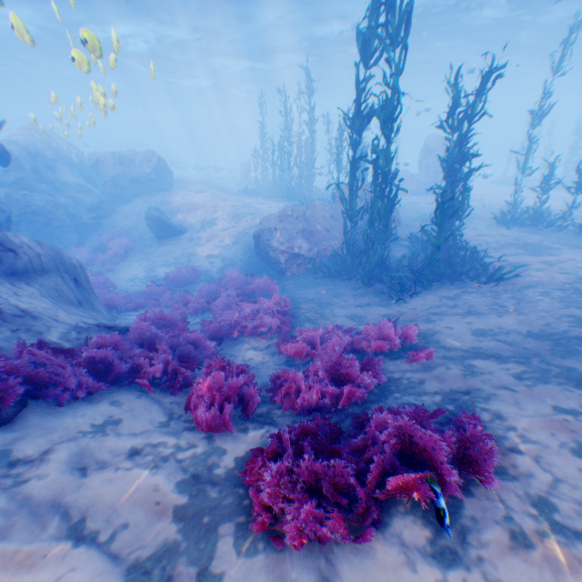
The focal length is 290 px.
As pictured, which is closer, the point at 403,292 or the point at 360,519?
the point at 360,519

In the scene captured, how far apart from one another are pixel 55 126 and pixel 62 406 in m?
69.9

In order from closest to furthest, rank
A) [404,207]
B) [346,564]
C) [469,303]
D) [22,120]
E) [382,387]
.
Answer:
[346,564], [382,387], [469,303], [404,207], [22,120]

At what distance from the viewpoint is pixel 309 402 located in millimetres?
3965

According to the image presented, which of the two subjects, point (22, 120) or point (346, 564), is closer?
point (346, 564)

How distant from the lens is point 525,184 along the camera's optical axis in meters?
29.8

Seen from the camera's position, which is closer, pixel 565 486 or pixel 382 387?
pixel 565 486

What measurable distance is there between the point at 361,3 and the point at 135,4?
1546 cm

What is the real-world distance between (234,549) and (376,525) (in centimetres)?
115

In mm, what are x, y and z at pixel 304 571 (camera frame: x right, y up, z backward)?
(95, -2017, -2092)

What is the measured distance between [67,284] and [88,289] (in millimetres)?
821

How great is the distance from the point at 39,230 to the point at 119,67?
29.3 m

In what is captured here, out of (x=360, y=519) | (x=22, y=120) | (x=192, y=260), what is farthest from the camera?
(x=22, y=120)

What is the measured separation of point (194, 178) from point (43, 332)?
24989mm

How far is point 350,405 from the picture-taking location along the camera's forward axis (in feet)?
13.6

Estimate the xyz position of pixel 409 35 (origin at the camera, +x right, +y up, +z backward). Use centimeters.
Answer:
(1039, 2234, -2548)

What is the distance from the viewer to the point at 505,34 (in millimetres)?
25375

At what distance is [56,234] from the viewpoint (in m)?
15.4

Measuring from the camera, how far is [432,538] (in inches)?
90.5

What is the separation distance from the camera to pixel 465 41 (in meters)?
26.8

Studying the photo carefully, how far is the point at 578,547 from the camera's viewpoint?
2.22 meters

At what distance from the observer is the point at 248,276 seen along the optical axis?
38.1 ft

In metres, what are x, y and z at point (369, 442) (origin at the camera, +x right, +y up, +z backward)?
(0.81, -1.56, -2.99)
